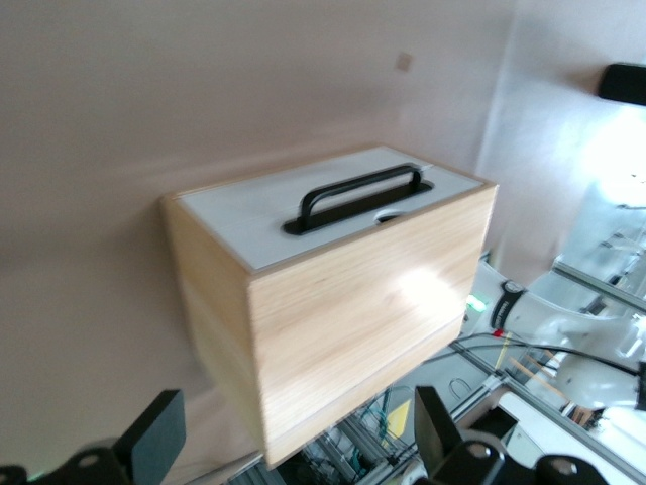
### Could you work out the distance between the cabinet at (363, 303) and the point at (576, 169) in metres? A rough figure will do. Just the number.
1.13

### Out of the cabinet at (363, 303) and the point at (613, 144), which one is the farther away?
point at (613, 144)

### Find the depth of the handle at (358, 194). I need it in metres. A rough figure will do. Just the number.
0.43

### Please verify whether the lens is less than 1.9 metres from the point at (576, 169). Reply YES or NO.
YES

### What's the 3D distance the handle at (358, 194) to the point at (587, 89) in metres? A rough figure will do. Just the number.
0.93

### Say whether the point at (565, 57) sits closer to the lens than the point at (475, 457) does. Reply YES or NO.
NO

